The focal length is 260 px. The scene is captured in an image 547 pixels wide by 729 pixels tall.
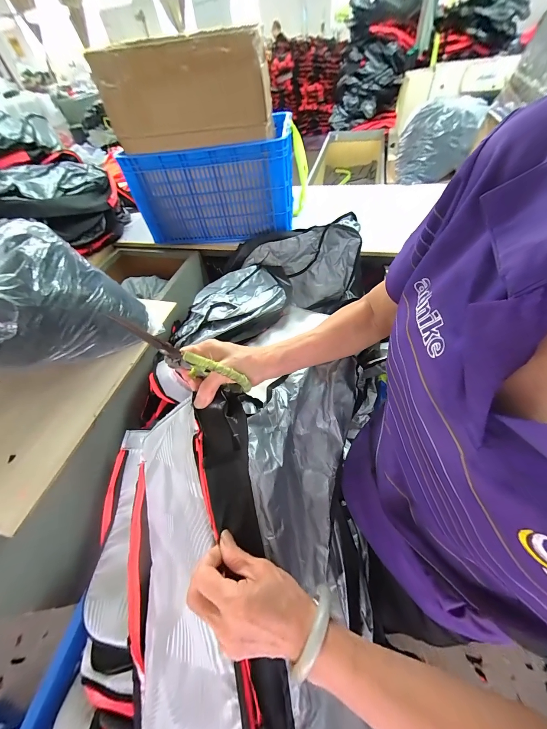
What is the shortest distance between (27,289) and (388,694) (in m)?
0.795

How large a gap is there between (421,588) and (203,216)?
45.10 inches

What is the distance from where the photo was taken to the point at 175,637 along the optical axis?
0.347 meters

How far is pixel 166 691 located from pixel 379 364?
0.693 meters

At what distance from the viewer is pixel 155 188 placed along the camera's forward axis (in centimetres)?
91.2

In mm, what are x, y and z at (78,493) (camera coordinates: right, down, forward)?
(-611, 406, 816)

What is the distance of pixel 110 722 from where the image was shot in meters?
0.493

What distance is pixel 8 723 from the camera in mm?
780

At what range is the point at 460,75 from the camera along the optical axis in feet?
4.023

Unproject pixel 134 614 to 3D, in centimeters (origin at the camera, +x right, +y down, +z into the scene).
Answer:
(-23.6, 42.5, 44.3)

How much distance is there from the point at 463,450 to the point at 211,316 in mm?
744

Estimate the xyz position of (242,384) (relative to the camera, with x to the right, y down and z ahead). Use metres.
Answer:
(-0.038, 0.025, 0.327)

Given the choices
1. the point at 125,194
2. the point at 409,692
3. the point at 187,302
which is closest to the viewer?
the point at 409,692

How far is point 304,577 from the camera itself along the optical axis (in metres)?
0.346

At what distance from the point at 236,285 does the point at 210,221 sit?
0.283 metres

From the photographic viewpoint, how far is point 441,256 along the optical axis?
203mm

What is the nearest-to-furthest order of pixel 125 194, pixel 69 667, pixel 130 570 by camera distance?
pixel 130 570 < pixel 69 667 < pixel 125 194

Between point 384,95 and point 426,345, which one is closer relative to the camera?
point 426,345

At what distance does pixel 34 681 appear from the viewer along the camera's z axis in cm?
88.0

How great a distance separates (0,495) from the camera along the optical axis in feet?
1.763

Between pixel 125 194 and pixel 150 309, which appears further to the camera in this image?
pixel 125 194

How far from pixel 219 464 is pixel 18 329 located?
1.812 ft

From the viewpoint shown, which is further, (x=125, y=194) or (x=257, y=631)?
(x=125, y=194)
